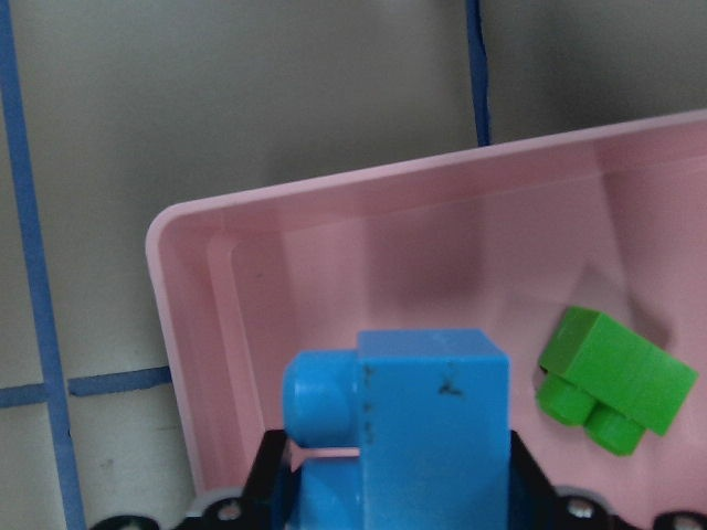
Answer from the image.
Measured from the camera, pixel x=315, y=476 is 0.14 m away.
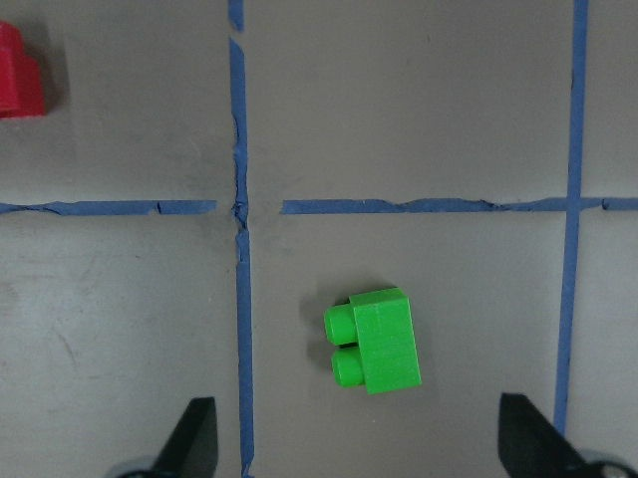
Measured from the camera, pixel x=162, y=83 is 0.31 m away.
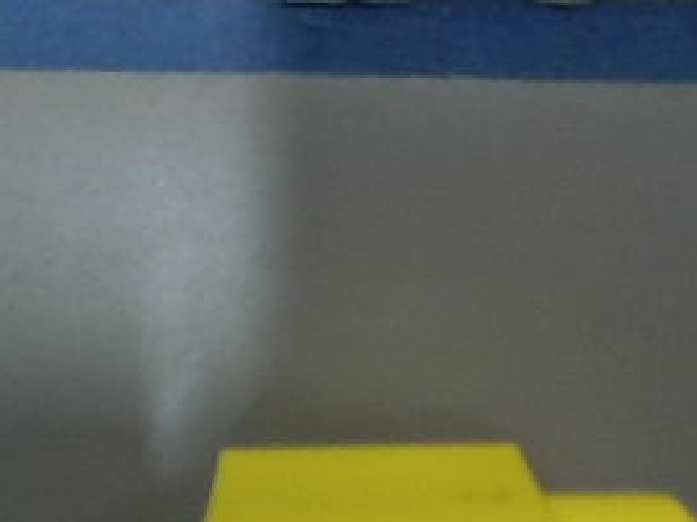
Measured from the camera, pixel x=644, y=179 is 0.15 m away.
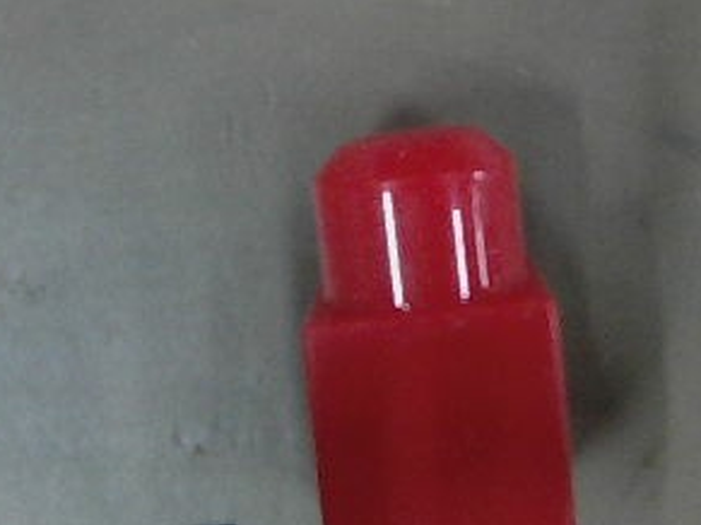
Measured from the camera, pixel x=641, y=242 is 0.16 m away.
